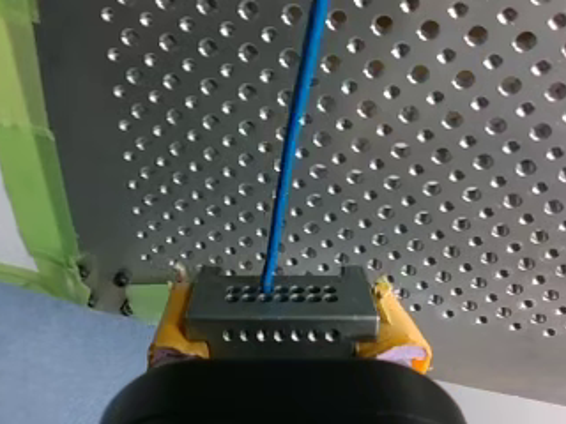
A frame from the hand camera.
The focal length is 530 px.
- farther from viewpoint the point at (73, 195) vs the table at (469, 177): point at (73, 195)
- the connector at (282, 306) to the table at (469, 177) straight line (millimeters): 190
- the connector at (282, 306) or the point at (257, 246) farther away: point at (257, 246)
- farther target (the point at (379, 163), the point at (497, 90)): point at (379, 163)
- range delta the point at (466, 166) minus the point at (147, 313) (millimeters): -115
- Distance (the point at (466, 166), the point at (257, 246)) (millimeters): 132
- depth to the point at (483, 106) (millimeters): 252
